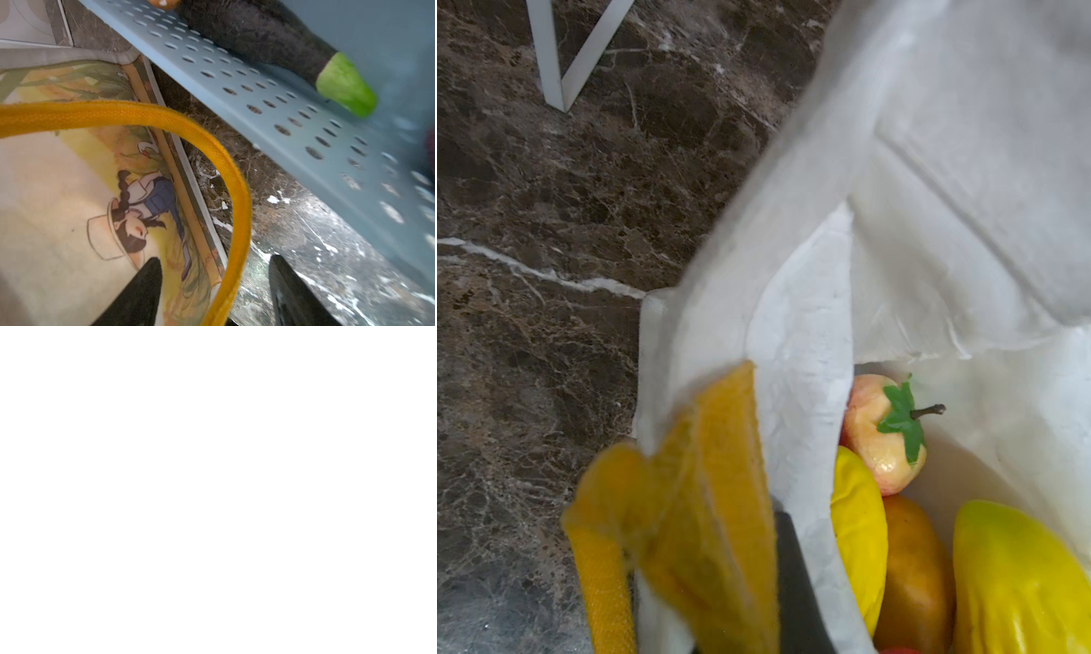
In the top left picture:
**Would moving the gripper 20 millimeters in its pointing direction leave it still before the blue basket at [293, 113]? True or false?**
True.

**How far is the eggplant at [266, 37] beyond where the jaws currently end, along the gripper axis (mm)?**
64 millimeters.

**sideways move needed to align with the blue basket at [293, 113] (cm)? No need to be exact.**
Right 4 centimeters.

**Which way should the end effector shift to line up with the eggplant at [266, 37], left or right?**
Right.

